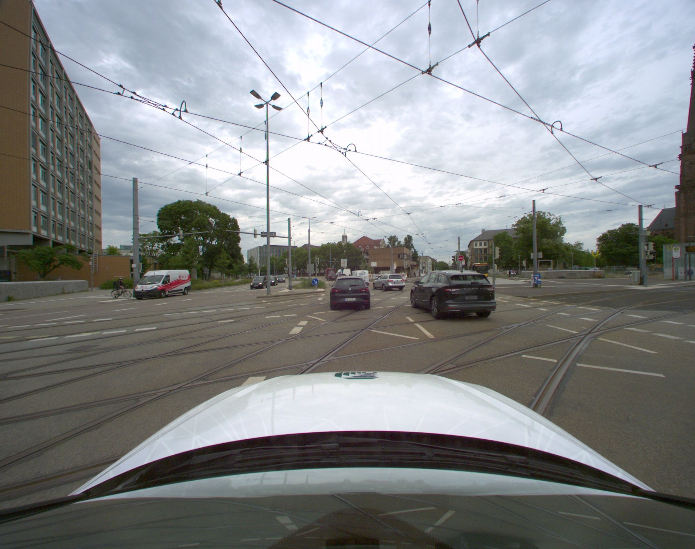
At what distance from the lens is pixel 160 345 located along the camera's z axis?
577 centimetres

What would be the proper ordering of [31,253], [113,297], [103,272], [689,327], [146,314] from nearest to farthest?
1. [689,327]
2. [146,314]
3. [113,297]
4. [31,253]
5. [103,272]

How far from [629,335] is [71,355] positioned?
11871 mm

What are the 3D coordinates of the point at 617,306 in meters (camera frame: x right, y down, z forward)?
(10.72, 1.33, 10.53)

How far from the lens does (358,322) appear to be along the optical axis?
8.09 m

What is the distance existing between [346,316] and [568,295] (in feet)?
46.9

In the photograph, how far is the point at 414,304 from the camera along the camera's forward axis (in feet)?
36.8

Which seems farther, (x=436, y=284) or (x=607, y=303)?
(x=607, y=303)

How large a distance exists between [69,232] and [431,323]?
68.6m

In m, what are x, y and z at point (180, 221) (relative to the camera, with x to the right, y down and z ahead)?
(-40.20, -11.81, 60.62)

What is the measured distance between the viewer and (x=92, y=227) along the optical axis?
203ft

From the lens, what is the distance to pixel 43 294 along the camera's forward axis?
76.5 ft

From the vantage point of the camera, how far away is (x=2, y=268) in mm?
34842

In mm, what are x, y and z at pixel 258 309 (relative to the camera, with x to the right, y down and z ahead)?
(-4209, 1604, 11612)

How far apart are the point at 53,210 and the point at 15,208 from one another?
10.8 meters

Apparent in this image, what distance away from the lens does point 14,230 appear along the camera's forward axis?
33.0 m

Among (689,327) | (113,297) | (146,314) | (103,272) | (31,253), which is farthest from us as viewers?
(103,272)

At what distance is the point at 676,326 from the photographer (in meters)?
6.76

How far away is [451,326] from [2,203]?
5379 cm

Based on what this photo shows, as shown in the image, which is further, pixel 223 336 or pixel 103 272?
pixel 103 272

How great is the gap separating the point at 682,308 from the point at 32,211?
61.0m

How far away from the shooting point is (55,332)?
749 cm

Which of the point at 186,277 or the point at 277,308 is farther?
the point at 186,277
